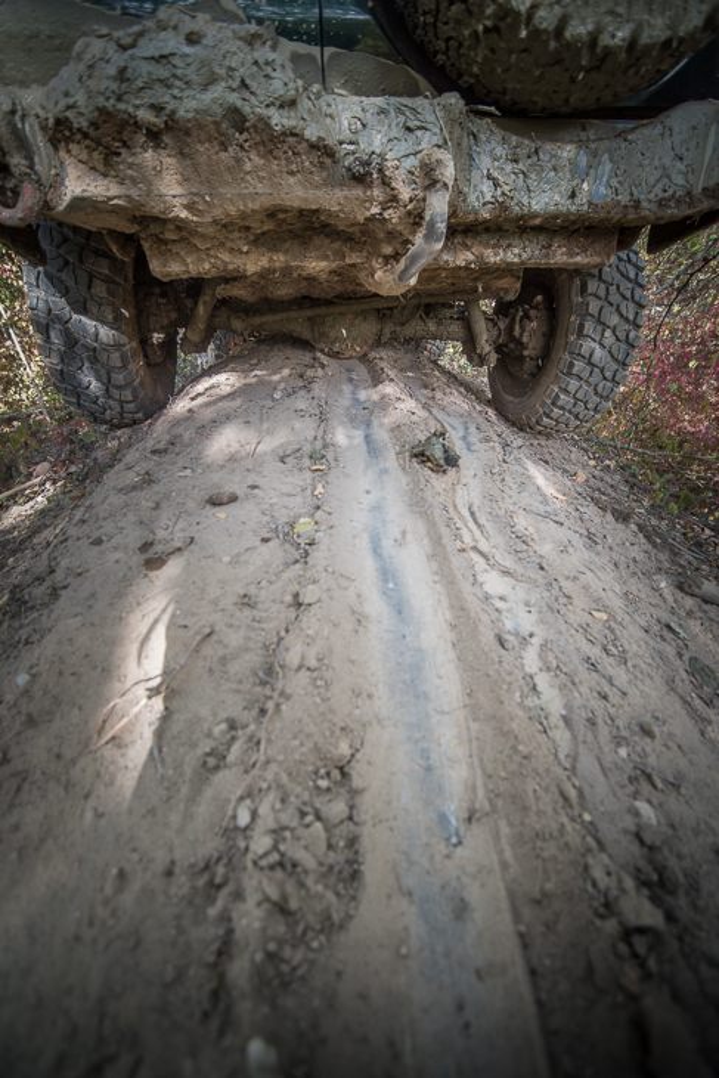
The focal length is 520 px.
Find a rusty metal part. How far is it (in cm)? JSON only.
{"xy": [430, 228], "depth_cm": 109.6}
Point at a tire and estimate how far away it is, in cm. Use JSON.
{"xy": [95, 330], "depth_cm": 158.3}
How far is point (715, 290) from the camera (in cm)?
211.8
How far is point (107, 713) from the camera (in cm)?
89.9
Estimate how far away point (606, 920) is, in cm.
73.9
